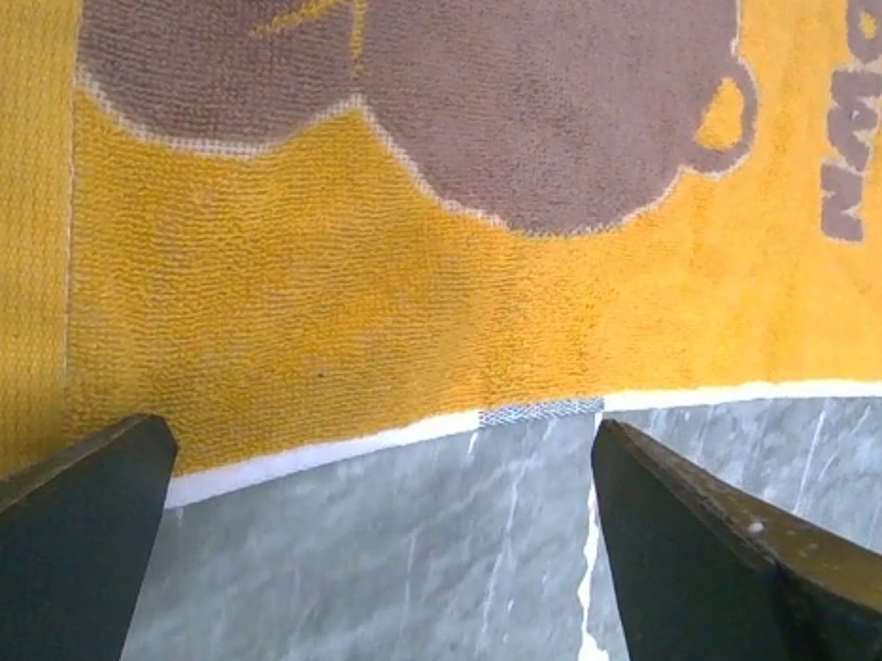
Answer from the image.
Input: How far across, left or right, is the towel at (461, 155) from the jaws? A rough figure will do.
Output: 0.02 m right
